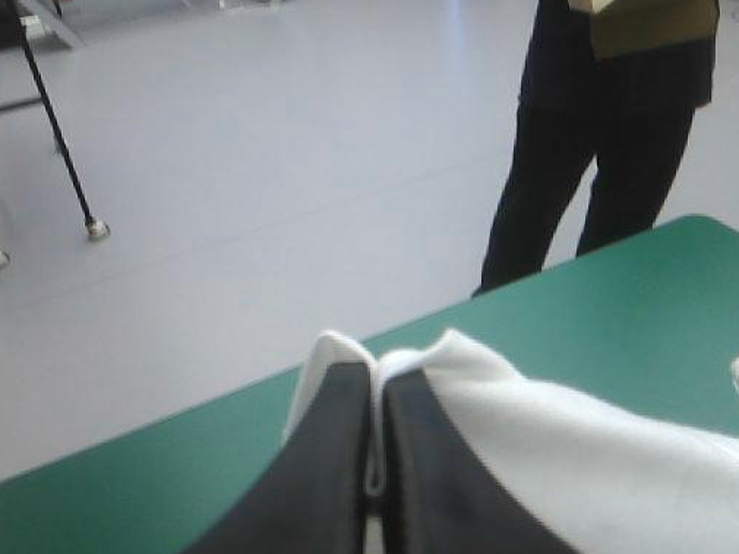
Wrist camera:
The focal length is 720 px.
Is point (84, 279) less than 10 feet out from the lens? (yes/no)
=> Yes.
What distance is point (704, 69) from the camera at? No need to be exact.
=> Close to 4 feet.
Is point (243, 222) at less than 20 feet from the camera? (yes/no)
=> Yes.
